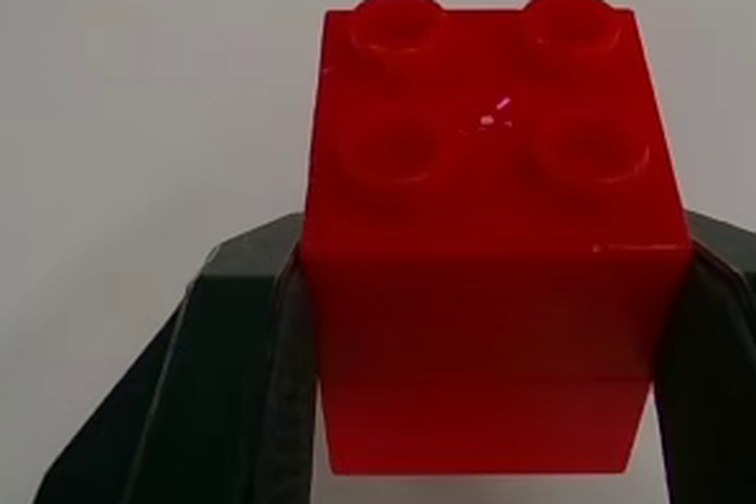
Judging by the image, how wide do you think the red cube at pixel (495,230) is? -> 1.2 inches
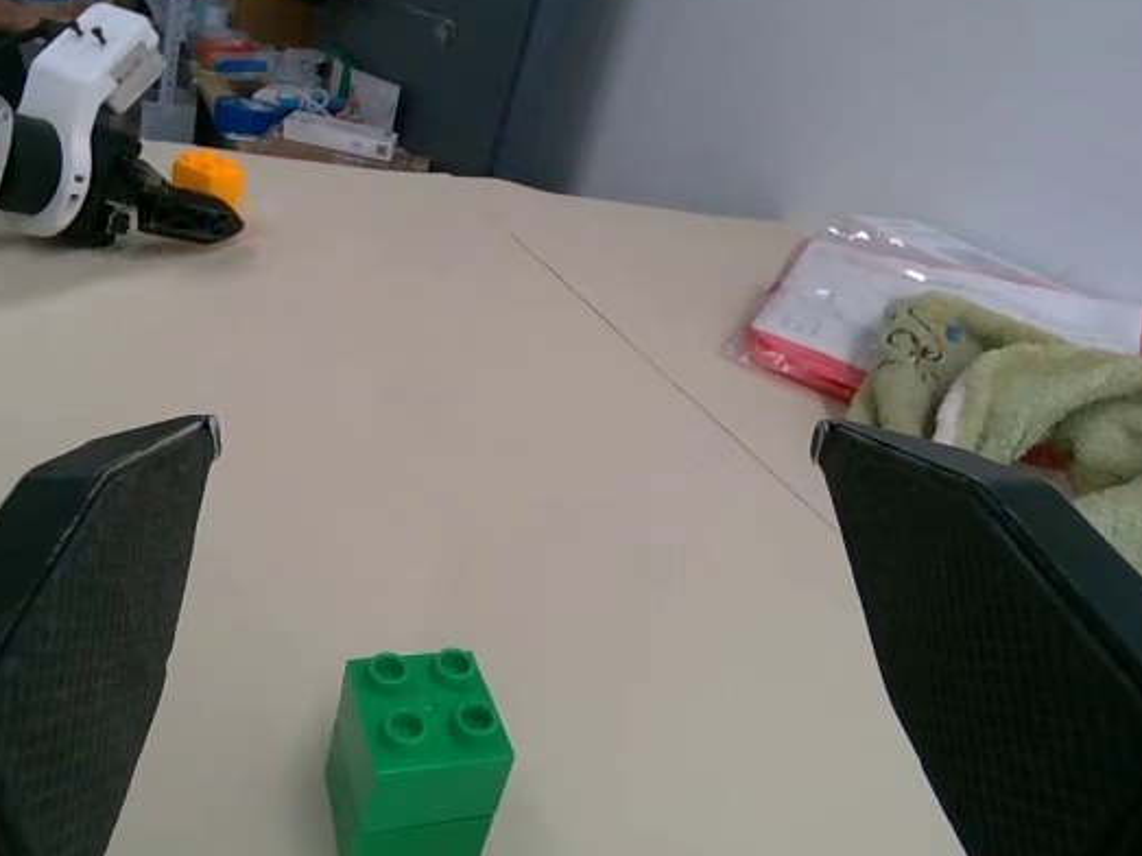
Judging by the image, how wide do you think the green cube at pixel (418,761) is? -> 1.5 inches
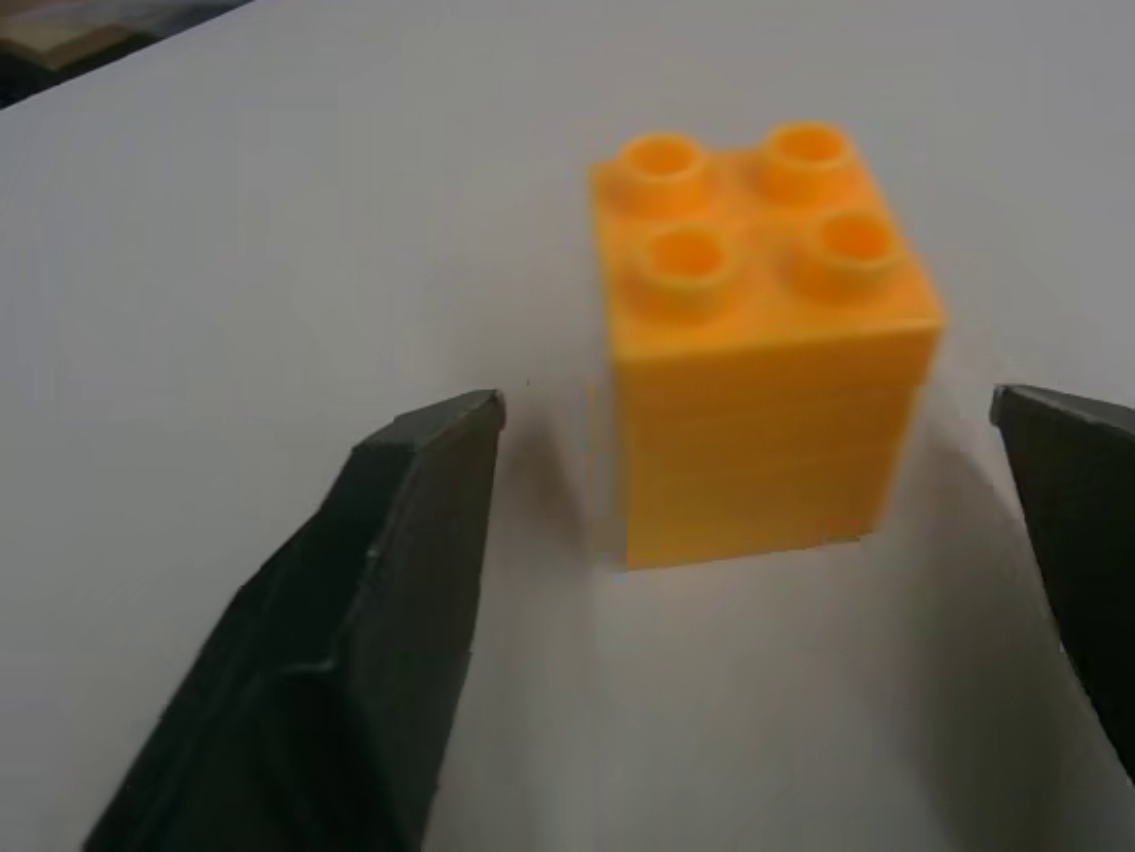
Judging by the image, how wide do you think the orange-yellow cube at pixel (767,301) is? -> 1.2 inches
